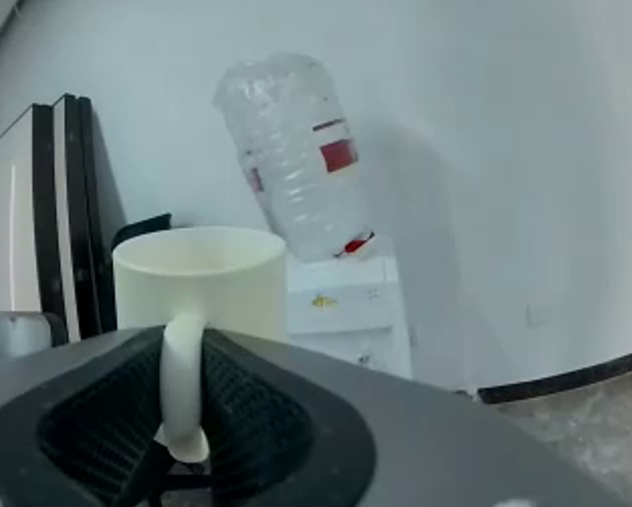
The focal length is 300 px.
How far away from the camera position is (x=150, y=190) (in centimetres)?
120.5

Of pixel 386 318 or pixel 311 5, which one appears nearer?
pixel 386 318

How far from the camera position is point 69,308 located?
101.4cm

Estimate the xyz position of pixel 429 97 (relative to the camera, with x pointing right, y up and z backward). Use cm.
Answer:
(36.2, 43.4, -87.7)

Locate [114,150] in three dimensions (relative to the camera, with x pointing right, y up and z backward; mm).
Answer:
(-938, 476, -1169)

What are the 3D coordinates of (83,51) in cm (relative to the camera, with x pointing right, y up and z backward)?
(-110.5, 101.6, -100.1)

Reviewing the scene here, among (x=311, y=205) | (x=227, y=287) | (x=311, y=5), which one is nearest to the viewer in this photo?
(x=227, y=287)

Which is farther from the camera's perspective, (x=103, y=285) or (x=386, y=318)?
(x=103, y=285)

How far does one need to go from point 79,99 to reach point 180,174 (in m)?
0.711

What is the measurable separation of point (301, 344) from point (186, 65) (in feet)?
3.496

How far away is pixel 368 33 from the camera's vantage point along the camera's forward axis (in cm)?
83.3

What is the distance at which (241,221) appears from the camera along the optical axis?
1159 mm

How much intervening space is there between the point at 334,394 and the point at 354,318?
58.8 centimetres

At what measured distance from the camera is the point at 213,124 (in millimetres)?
1038

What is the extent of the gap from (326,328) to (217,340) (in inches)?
23.19

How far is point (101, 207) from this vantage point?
1.301 metres

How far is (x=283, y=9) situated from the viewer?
0.840 m

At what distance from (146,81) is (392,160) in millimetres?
1038

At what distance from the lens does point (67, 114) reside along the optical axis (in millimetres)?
967

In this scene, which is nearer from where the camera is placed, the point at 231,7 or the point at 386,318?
the point at 386,318

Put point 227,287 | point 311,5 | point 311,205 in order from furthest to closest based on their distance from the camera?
1. point 311,5
2. point 311,205
3. point 227,287

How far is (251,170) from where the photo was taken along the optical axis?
0.666m

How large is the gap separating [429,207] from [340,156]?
471mm
